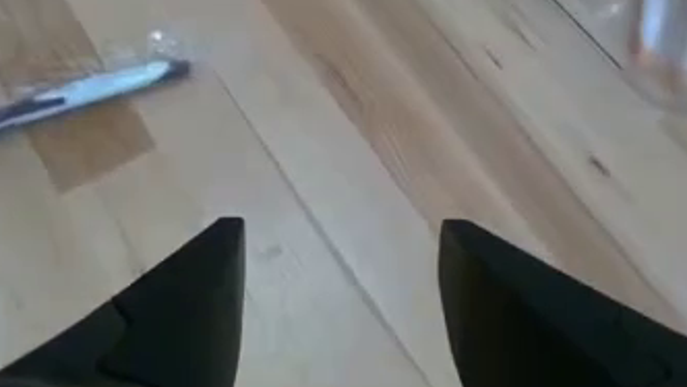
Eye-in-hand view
the point at (92, 203) range from camera - 276 millimetres
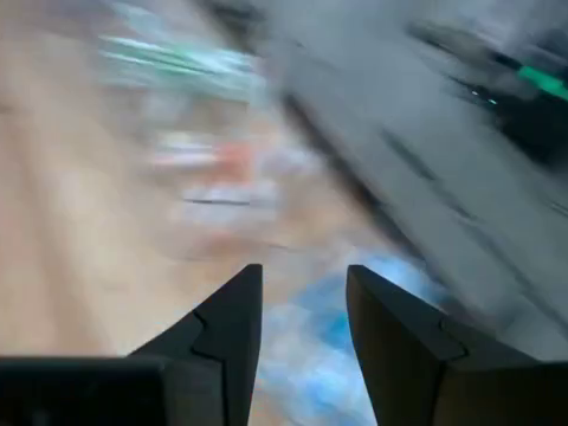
the point at (226, 38) range from camera - 635 millimetres
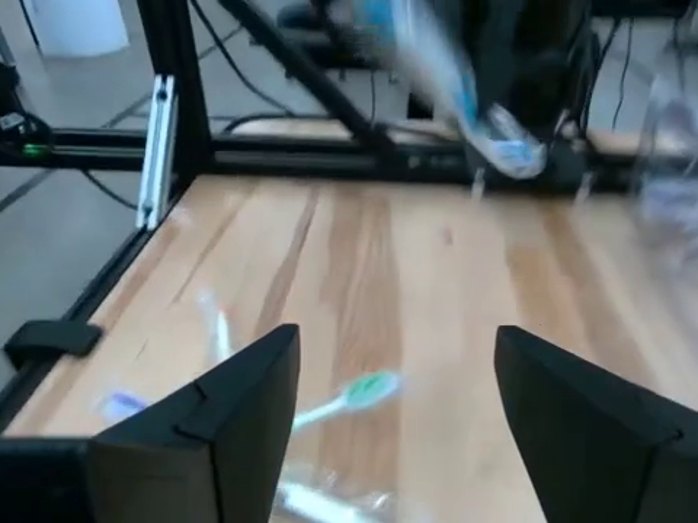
the point at (157, 314) range from camera - 357 millimetres
